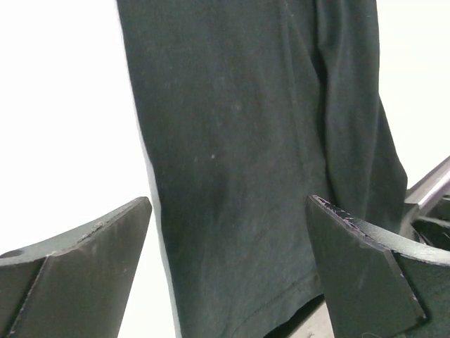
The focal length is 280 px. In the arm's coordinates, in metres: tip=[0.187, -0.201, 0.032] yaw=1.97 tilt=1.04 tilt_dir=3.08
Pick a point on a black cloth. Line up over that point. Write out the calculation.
Black cloth: pixel (261, 115)
Going straight down, the gripper lands at: (196, 196)
Error right in the picture ≈ 0.056 m
Error up in the picture ≈ 0.056 m
Picture right, in the arm's axes = (cos(yaw), sin(yaw)) = (cos(1.97), sin(1.97)) = (-0.389, 0.921)
Picture up, in the arm's axes = (-sin(yaw), cos(yaw)) = (-0.921, -0.389)
Move = error right × picture right + error up × picture up = 0.056 × (-0.389, 0.921) + 0.056 × (-0.921, -0.389) = (-0.073, 0.030) m
Target = tip + move = (0.187, -0.201) + (-0.073, 0.030) = (0.114, -0.171) m
Length of the move = √((-0.073)² + 0.030²) = 0.079 m
Lined up to begin with (within 0.02 m)? 0.079 ≥ 0.02, so no
